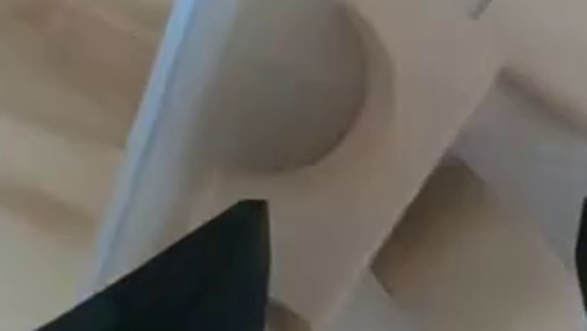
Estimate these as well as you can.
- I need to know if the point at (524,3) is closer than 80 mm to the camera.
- no
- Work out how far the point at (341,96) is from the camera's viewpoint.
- It's 158 mm away.
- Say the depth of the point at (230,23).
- It's 154 mm away.
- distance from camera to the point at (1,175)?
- Looks like 157 mm.
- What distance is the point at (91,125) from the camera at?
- Close to 157 mm.
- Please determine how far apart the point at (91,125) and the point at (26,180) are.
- About 18 mm, straight-line.
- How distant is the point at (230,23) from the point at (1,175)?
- I'd say 56 mm.
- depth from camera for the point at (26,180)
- The camera is 158 mm from the point at (26,180).
